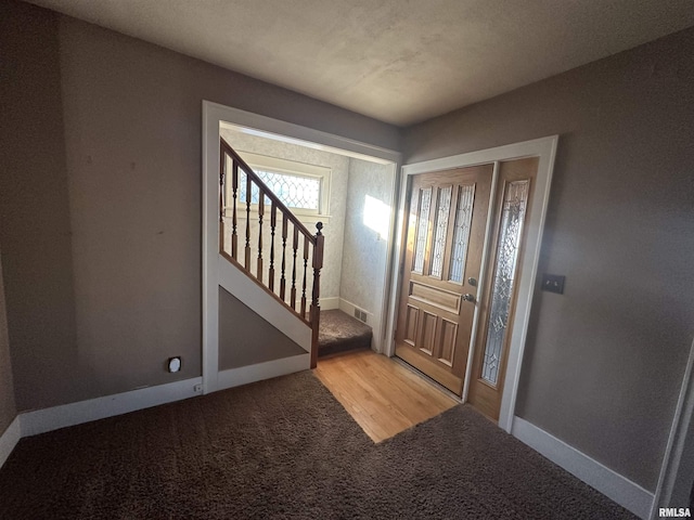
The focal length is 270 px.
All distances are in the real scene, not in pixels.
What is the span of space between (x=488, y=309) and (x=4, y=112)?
3245 millimetres

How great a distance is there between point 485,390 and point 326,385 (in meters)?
1.31

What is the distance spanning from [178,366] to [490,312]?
2436 millimetres

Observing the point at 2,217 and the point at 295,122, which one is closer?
the point at 2,217

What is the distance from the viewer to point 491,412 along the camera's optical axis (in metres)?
2.07

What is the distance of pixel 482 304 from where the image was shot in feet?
7.05

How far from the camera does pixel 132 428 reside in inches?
68.2

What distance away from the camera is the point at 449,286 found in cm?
240

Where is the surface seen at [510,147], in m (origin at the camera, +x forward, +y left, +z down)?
(1.92, -1.18, -0.81)

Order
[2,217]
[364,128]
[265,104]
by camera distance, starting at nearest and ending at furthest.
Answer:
[2,217] < [265,104] < [364,128]

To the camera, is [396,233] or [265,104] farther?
[396,233]

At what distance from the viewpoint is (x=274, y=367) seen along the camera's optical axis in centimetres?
241

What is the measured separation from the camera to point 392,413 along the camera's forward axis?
208cm

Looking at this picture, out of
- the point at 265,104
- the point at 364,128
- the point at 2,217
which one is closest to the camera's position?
the point at 2,217

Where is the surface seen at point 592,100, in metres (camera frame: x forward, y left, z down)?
(1.56, -1.44, -0.94)

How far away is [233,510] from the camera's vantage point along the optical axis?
50.6 inches

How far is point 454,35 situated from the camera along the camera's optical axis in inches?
55.2

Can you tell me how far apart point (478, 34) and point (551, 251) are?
1340 millimetres

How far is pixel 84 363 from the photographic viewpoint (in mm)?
1713

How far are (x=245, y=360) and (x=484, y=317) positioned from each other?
2015 mm

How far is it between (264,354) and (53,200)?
174 cm

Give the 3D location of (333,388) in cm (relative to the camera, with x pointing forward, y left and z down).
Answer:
(234, 12, 113)

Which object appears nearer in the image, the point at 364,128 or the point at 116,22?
the point at 116,22
